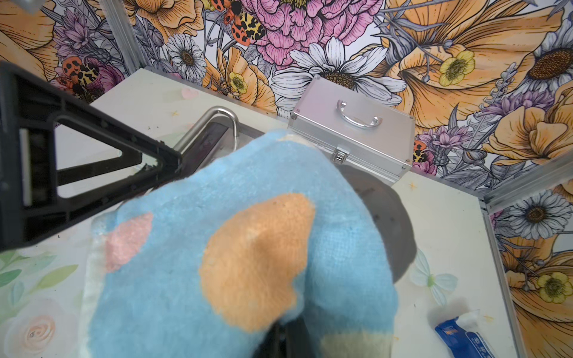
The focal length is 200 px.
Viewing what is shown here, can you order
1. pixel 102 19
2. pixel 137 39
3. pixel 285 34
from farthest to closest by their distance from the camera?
pixel 137 39 → pixel 102 19 → pixel 285 34

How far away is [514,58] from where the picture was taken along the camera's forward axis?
39.0cm

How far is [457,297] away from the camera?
435mm

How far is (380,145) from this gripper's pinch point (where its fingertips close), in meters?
0.387

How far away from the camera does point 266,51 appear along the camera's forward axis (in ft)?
1.722

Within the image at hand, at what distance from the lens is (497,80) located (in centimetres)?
42.2

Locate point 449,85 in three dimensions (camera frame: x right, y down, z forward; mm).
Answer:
(384, -217, 456)

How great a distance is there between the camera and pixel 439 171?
0.623 metres

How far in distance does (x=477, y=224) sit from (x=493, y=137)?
0.218 meters

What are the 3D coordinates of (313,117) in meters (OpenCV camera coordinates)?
(0.066, -0.135, 0.413)

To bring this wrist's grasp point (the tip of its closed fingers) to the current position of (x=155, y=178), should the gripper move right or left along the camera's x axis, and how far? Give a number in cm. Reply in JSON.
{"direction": "left", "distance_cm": 8.9}

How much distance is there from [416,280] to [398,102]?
1.325ft

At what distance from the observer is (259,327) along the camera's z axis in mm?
66

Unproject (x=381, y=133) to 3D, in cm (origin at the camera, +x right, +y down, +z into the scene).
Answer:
(21.1, -10.6, 42.2)

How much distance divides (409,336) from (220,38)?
2.520 feet

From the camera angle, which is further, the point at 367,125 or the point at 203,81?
the point at 203,81

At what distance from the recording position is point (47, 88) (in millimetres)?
85

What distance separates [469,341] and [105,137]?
57.1 centimetres

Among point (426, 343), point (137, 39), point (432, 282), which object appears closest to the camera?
point (426, 343)

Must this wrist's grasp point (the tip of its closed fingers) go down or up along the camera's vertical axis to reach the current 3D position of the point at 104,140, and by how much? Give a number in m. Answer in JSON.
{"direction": "up", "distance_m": 0.075}

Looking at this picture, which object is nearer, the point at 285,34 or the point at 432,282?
the point at 432,282

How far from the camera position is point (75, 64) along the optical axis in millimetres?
518

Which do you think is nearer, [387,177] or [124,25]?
[387,177]

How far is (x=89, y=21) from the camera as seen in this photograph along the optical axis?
513 millimetres

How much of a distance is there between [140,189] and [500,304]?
70.1 centimetres

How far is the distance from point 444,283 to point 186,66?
0.880 metres

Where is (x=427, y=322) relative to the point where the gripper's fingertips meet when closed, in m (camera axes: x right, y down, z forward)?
(0.291, 0.199, 0.303)
